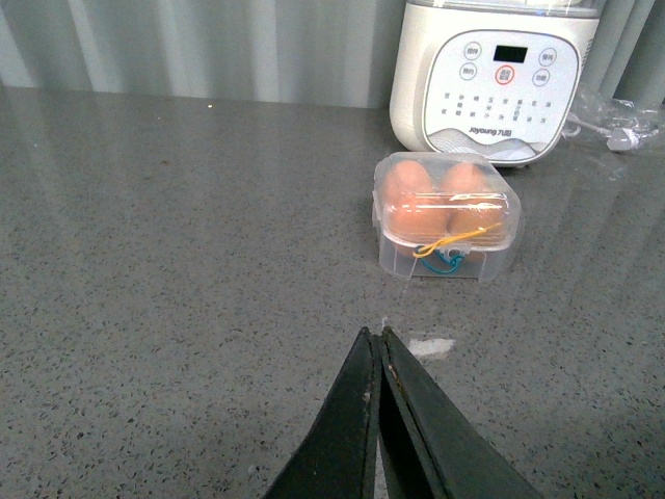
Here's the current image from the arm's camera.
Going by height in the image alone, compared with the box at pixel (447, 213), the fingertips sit lower.
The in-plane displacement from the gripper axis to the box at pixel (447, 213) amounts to 7 centimetres right and 5 centimetres down.
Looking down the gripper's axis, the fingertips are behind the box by 19 centimetres.
